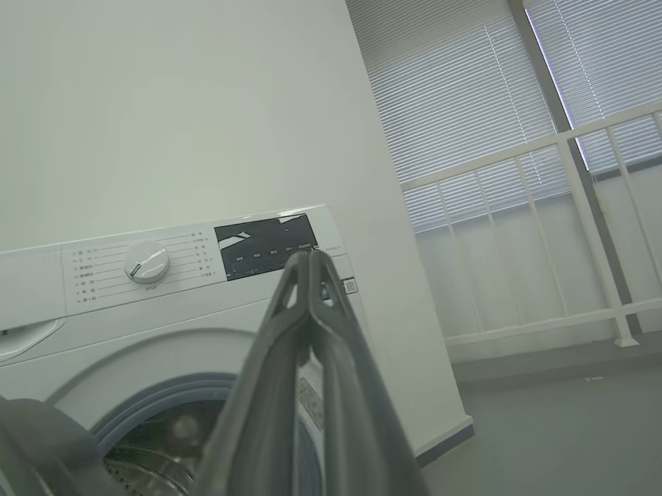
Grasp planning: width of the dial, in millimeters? 56
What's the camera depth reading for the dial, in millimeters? 438
